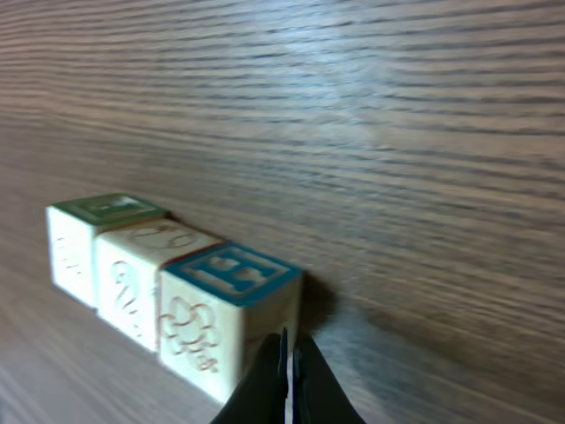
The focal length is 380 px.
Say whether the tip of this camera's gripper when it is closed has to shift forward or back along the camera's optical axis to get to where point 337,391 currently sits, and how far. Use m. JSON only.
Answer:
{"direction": "back", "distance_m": 0.031}

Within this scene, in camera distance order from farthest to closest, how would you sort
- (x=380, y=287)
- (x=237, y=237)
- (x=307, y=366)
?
(x=237, y=237)
(x=380, y=287)
(x=307, y=366)

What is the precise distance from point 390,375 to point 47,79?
18.7 centimetres

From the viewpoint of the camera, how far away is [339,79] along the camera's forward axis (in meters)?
0.10

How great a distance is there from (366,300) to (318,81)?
0.06 m

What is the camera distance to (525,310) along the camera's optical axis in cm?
8.1

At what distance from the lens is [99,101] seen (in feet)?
0.51

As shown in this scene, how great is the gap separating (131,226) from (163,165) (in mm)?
26

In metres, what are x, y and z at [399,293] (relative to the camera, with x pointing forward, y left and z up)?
(0.097, -0.030, -0.021)

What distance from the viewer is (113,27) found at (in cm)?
14.2

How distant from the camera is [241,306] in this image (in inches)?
3.60

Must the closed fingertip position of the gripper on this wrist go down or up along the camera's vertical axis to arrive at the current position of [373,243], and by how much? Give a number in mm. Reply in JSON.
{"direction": "up", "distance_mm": 26}

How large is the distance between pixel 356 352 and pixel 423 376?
0.02 metres

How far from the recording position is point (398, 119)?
0.294ft

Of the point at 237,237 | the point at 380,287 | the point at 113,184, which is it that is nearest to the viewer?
the point at 380,287

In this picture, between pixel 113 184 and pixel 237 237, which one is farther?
pixel 113 184

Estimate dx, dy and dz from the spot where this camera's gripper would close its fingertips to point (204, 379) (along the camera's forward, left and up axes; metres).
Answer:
(0.005, 0.022, -0.009)

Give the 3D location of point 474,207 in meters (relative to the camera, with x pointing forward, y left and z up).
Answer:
(0.083, -0.043, 0.001)

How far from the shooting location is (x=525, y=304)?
8.1 cm

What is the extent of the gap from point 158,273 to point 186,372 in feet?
0.09

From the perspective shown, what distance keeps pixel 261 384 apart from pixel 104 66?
13.8 cm

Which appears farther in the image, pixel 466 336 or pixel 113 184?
pixel 113 184

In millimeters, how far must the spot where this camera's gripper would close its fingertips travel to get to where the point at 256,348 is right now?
9

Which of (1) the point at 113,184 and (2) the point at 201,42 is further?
(1) the point at 113,184

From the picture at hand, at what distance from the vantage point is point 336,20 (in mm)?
94

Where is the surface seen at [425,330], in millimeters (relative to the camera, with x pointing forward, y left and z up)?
(95, -36, -30)

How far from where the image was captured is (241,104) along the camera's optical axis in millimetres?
115
